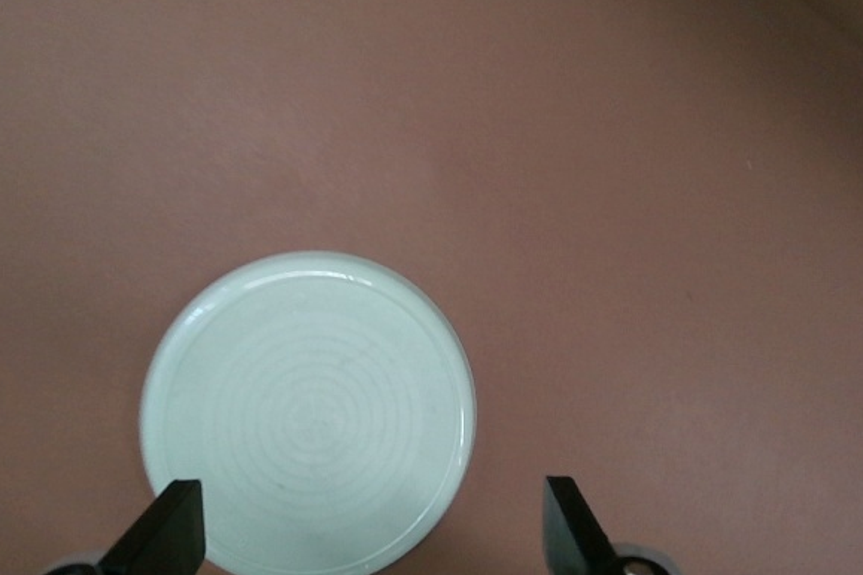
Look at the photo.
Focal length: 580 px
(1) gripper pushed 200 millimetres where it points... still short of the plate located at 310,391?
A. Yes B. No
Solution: B. No
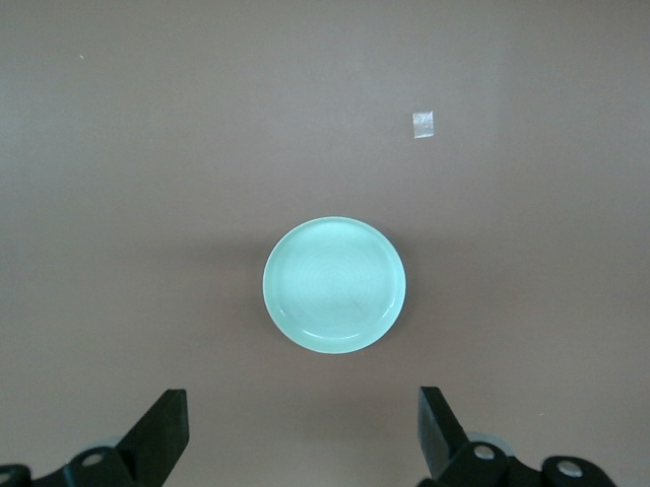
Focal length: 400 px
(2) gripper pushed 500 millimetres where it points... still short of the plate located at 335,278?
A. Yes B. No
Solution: B. No
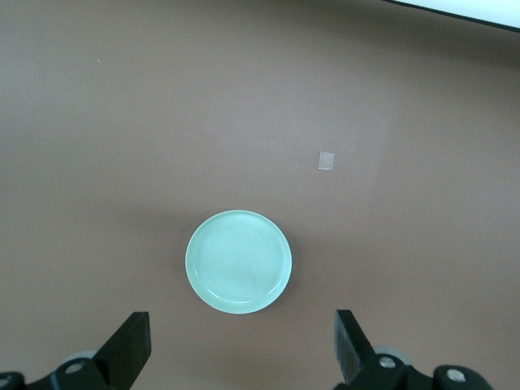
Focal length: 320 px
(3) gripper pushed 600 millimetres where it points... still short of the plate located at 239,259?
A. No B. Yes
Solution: A. No
